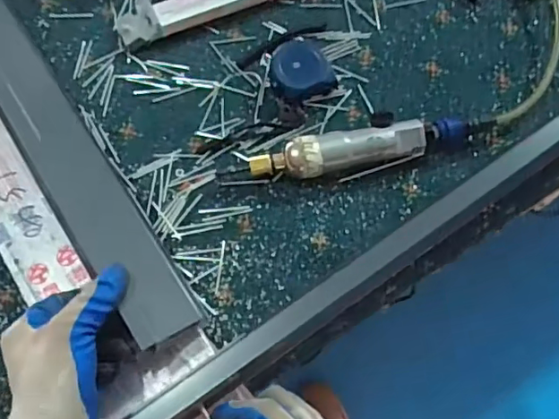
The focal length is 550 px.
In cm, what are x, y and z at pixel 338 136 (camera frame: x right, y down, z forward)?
(5.8, -7.3, 55.6)

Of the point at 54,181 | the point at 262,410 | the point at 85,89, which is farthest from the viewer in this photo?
the point at 85,89

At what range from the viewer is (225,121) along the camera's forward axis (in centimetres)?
60.3

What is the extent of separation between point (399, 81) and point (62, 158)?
37.0 cm

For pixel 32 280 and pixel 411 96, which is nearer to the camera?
pixel 32 280

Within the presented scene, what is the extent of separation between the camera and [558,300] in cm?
146.6

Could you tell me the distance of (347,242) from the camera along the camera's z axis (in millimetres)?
560

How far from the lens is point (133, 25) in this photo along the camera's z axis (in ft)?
2.057

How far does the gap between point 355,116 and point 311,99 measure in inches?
2.04

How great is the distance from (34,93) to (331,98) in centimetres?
30.6

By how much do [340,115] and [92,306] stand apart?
34.0cm

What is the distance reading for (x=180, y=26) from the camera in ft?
2.053

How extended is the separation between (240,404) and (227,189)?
0.239 metres

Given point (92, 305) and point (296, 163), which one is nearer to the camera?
point (92, 305)

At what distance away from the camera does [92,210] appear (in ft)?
1.502

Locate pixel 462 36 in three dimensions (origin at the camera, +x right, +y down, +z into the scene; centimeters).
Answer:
(21.1, -20.1, 64.9)

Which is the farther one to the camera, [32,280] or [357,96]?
[357,96]

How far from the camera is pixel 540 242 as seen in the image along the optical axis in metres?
1.466

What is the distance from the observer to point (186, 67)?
2.060ft

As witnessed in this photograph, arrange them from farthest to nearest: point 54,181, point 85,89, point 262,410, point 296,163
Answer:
point 85,89 > point 296,163 > point 54,181 > point 262,410

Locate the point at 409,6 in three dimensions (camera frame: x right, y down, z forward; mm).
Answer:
(154, -240, 660)

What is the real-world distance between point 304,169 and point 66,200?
0.227 meters

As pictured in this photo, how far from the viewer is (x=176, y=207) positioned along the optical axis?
0.565 meters
